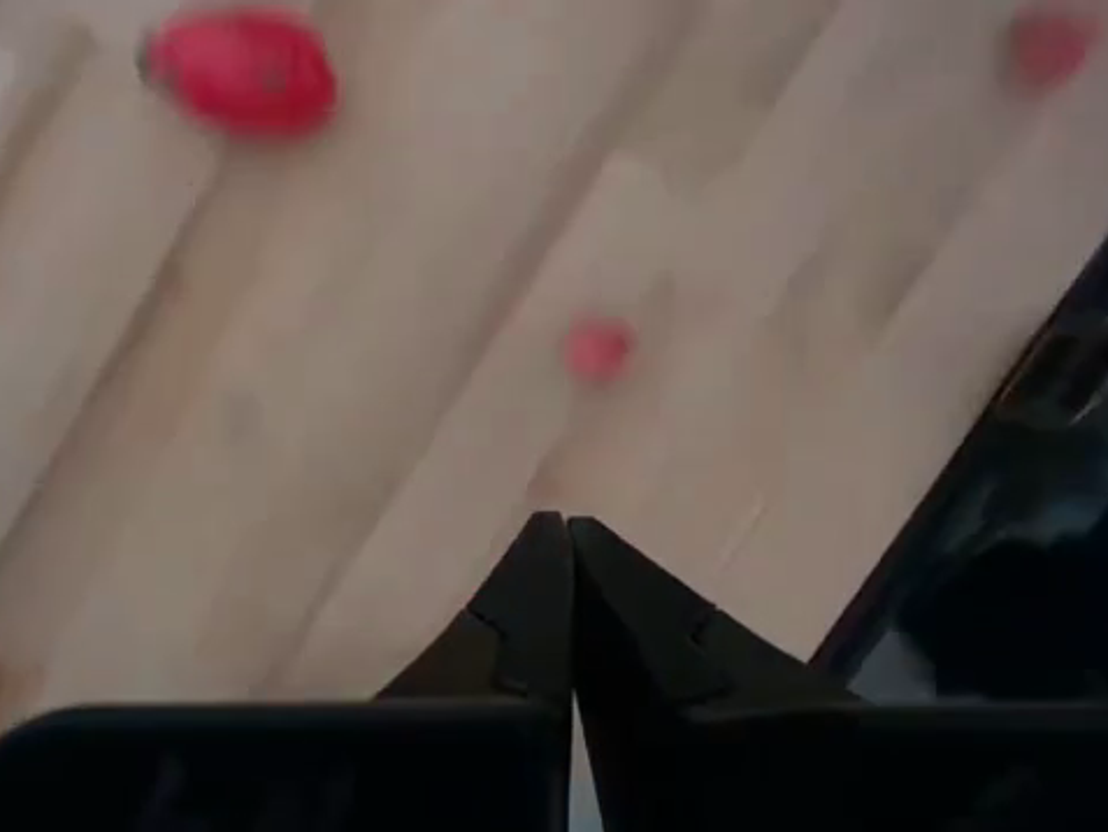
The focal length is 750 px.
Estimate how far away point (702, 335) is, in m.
0.328
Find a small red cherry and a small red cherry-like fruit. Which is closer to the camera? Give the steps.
Small red cherry: at (600, 338), depth ≈ 32.7 cm
Small red cherry-like fruit: at (240, 61), depth ≈ 27.3 cm
Comparison: 27.3 < 32.7
Closer to the camera: small red cherry-like fruit
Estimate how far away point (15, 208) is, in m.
0.321
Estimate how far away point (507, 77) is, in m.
0.316
